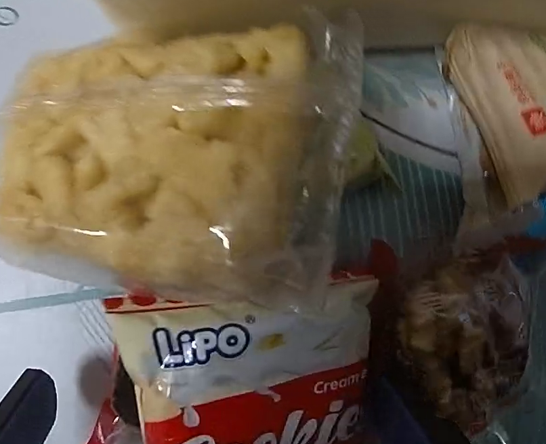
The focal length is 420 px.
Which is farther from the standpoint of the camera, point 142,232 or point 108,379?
point 108,379

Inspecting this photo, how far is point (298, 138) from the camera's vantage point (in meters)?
0.08

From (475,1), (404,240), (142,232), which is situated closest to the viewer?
(142,232)

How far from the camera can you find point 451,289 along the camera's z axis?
10.2 centimetres

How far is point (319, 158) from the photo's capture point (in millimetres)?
81

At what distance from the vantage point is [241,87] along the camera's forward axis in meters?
0.08

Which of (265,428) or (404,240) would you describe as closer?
(265,428)

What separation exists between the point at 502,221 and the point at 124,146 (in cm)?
10.3

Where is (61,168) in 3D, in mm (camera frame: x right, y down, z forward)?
(-45, -13, 82)

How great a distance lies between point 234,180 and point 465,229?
0.262 feet

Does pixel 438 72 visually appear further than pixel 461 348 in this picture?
Yes

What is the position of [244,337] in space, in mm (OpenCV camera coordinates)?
(-6, 24, 87)

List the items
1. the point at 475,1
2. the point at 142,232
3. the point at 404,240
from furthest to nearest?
the point at 404,240
the point at 475,1
the point at 142,232

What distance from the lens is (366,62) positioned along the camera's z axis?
13.6 cm

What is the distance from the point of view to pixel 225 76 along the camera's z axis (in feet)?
0.26

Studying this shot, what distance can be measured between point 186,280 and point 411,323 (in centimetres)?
5.8

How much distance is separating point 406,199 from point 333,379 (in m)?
0.06

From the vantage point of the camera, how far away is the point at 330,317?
0.10m

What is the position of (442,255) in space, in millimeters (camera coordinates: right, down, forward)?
(56, 10, 130)

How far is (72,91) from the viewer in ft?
0.28

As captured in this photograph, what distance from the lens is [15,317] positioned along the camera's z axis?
0.11m

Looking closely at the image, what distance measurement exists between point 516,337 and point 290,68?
0.09 m

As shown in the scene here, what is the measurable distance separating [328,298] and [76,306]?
0.08 metres
